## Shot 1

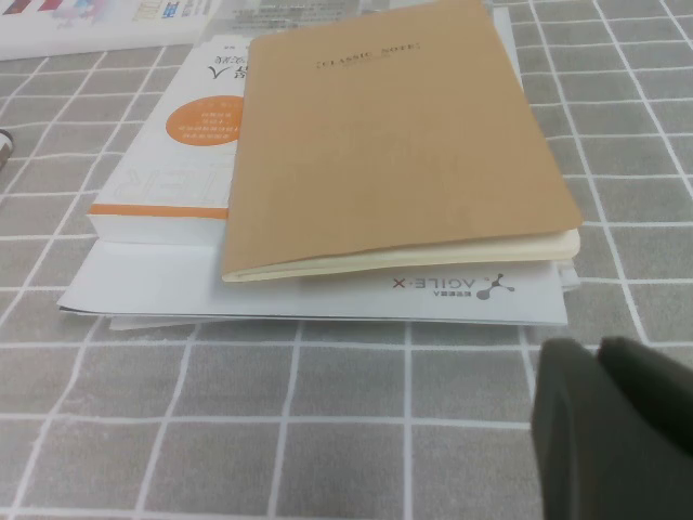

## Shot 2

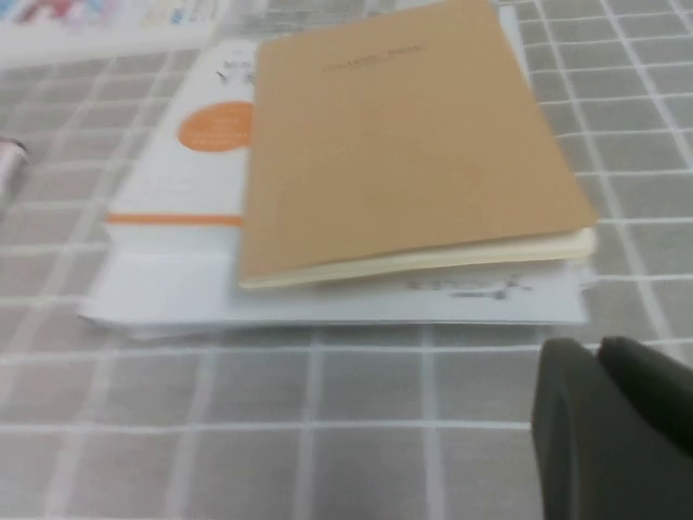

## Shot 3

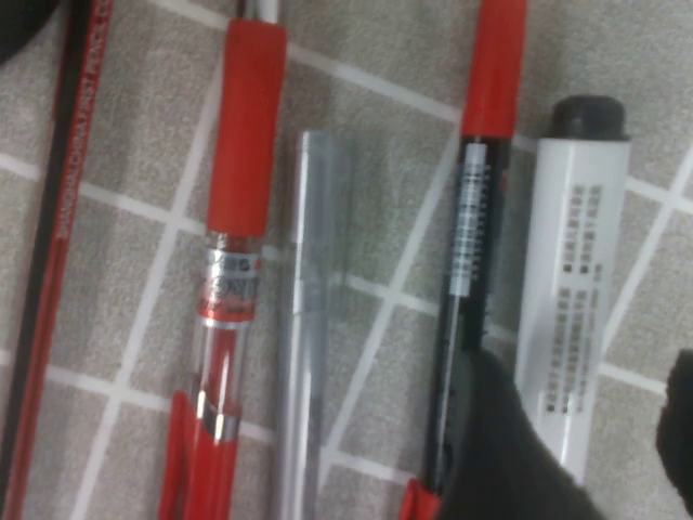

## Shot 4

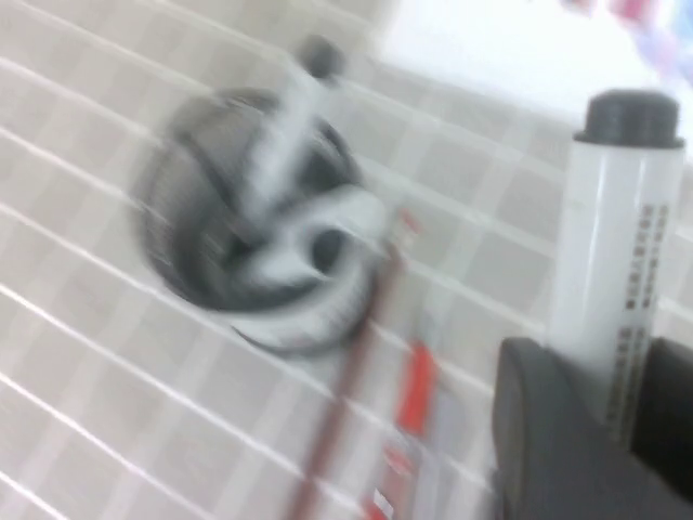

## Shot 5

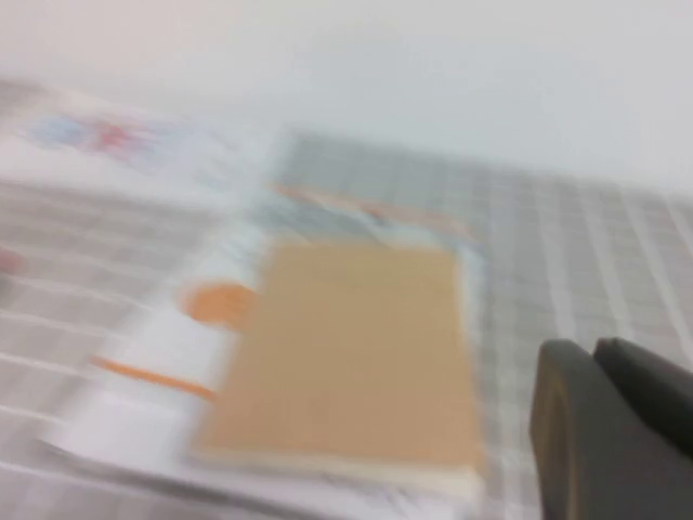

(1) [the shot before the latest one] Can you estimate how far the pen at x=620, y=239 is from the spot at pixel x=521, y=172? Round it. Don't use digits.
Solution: Twenty-seven centimetres.
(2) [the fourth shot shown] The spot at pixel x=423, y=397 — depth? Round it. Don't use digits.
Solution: Thirty-two centimetres.
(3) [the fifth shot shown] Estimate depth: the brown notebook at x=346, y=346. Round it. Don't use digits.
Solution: Thirty-eight centimetres.
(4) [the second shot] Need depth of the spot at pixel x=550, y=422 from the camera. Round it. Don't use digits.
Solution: Ten centimetres.
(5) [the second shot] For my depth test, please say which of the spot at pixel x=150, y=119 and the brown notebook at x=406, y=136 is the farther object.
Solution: The spot at pixel x=150, y=119.
